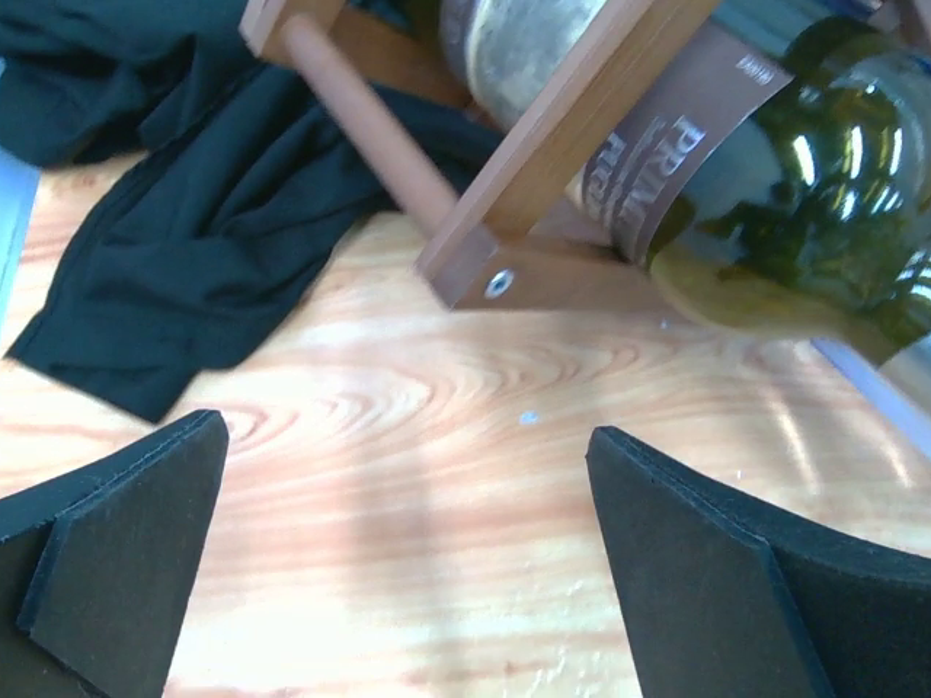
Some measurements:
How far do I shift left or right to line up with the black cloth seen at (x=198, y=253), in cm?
10.5 centimetres to the left.
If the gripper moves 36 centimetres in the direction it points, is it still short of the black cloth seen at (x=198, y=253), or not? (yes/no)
No.
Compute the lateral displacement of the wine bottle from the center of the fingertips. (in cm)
7.7 centimetres to the right.
